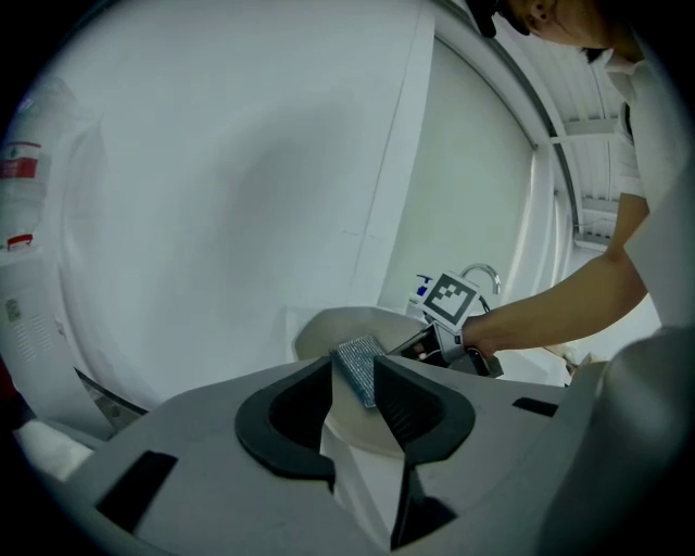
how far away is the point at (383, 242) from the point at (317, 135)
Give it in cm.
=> 32.5
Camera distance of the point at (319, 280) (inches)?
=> 16.4
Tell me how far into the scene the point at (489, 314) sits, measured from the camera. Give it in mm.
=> 182
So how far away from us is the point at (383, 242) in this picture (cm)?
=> 44.3
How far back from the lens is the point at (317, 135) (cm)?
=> 31.7
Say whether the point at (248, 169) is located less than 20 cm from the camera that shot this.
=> No.
